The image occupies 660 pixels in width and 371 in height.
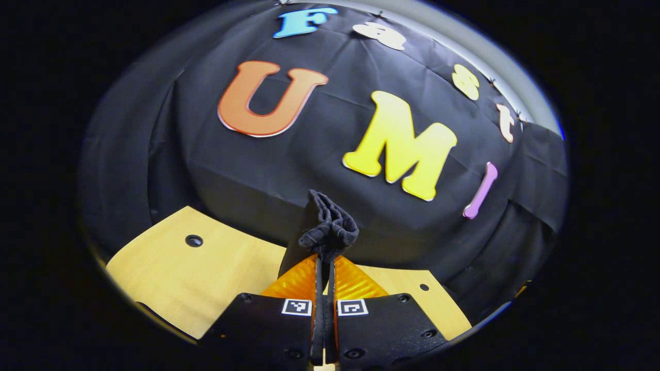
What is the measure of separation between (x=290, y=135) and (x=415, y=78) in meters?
0.47

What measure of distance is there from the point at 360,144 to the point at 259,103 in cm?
30.5

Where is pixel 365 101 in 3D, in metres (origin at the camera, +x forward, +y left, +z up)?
(0.386, -0.099, 0.273)

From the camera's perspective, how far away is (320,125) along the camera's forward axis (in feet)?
1.30

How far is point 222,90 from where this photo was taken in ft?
1.09

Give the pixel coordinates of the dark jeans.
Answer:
(328,226)

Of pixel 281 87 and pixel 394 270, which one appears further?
pixel 394 270

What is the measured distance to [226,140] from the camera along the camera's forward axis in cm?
37.7

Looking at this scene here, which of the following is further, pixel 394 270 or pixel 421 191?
pixel 394 270

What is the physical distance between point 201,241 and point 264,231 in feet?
0.65

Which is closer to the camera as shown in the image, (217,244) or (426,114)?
(217,244)

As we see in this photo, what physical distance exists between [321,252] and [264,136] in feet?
1.24

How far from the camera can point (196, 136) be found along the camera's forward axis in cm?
35.6

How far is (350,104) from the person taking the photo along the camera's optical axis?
38.8 centimetres

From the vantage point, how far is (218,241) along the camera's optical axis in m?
0.35

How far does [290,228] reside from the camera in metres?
0.46

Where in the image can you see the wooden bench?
(196, 277)

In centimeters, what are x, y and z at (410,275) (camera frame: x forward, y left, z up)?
(52.9, -33.1, -39.9)

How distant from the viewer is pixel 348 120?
1.301 feet
